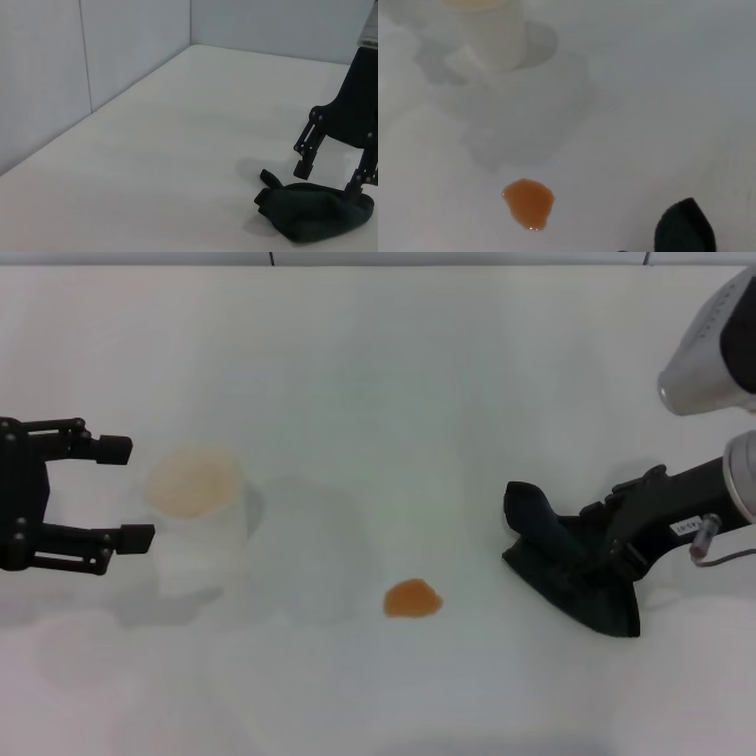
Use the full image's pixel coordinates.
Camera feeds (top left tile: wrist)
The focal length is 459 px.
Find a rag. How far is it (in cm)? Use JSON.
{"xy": [312, 212], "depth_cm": 48.6}
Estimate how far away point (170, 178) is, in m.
0.577
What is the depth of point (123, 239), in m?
0.478
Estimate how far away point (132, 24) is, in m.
0.791
